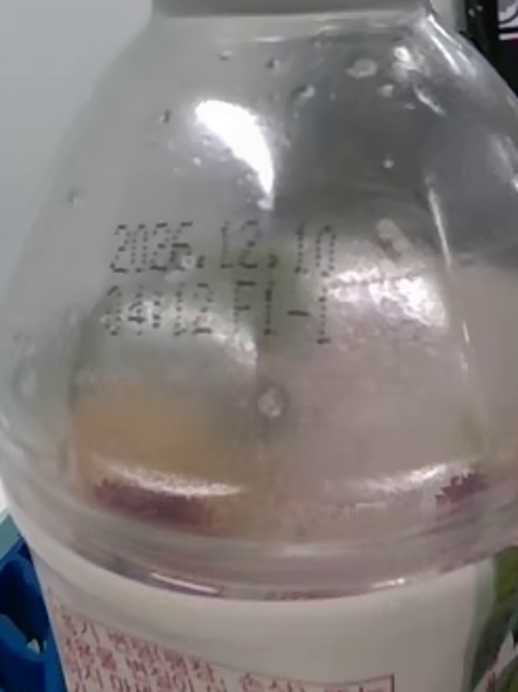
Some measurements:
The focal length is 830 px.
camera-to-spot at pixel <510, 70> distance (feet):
5.4
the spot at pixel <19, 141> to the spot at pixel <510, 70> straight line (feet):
3.3
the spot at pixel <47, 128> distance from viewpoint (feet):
5.1
